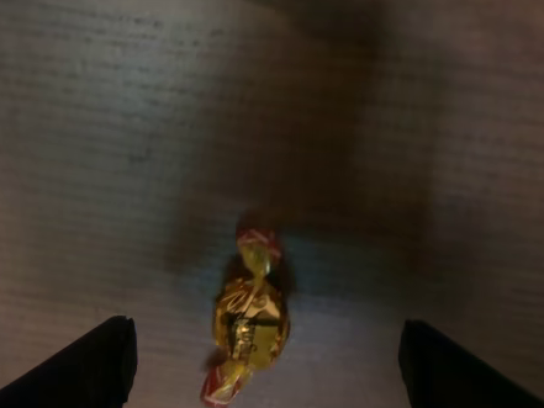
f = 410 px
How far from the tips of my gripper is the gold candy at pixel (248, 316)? 9 millimetres
